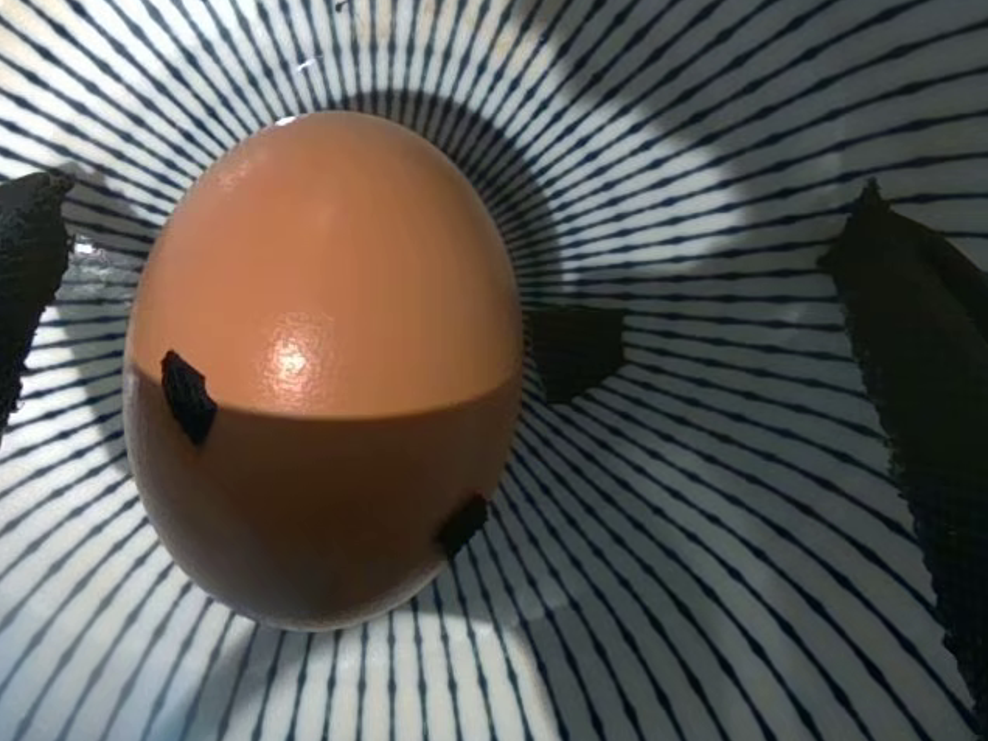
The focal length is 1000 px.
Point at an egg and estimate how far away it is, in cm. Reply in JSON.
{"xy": [323, 331], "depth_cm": 8.7}
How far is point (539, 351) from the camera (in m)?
0.131
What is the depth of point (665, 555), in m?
0.139
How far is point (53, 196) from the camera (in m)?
0.119
